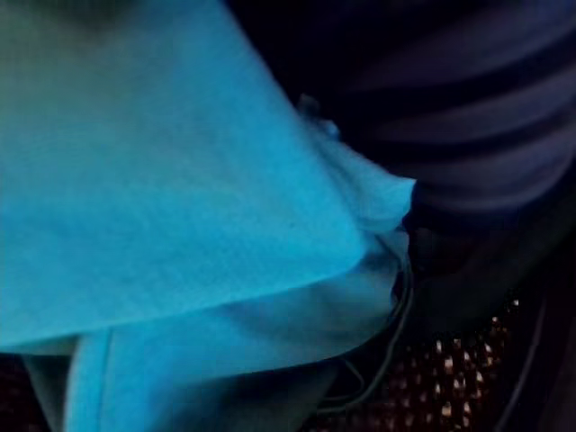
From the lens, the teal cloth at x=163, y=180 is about 5.9 centimetres away.
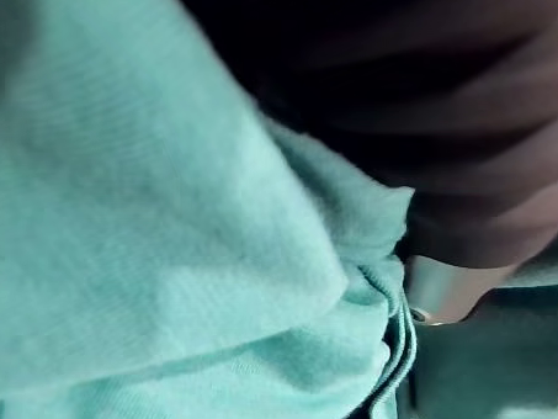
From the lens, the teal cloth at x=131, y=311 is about 5.7 centimetres away.
